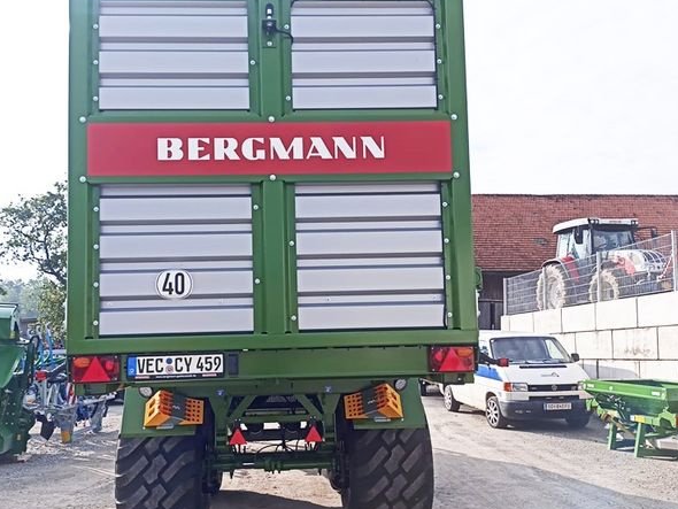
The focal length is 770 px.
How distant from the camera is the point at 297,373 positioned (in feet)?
15.7

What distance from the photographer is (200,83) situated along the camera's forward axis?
195 inches

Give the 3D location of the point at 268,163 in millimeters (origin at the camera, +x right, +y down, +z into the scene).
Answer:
(-454, -583, 4900)

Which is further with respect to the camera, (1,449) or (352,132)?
(1,449)

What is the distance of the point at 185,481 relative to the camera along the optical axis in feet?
17.6

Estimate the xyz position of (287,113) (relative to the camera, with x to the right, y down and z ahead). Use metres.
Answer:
(-0.33, -0.92, 4.98)

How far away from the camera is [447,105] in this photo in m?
5.10

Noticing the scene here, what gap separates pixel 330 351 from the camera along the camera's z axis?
4.81 metres

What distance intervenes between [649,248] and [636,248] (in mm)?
878

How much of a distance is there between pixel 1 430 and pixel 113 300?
214 inches

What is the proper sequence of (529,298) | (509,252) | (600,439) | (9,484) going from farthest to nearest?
1. (509,252)
2. (529,298)
3. (600,439)
4. (9,484)

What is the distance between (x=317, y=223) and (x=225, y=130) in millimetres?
841

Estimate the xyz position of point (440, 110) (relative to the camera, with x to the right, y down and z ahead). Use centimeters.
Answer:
(67, -95, 510)

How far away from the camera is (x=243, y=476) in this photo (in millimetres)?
8351

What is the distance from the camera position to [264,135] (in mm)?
4928

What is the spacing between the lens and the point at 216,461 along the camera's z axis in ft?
18.0

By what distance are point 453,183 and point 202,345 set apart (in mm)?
1917

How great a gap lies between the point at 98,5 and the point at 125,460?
10.1 ft

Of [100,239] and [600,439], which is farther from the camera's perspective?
[600,439]

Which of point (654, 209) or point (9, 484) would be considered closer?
point (9, 484)

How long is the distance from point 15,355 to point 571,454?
7180 millimetres

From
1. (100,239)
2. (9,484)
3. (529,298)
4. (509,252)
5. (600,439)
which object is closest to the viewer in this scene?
(100,239)

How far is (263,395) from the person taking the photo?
5195 millimetres
